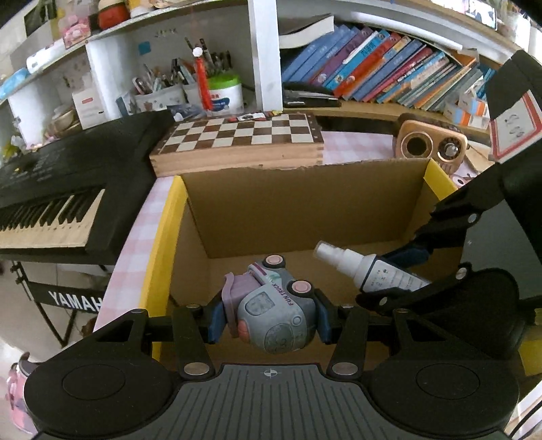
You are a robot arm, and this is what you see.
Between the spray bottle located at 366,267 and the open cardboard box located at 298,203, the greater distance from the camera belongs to the open cardboard box.
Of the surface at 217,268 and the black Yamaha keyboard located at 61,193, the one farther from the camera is the black Yamaha keyboard located at 61,193.
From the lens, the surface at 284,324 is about 111 millimeters away.
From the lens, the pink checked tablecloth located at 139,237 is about 314 millimeters away.
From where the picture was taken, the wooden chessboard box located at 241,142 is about 375 millimeters away.
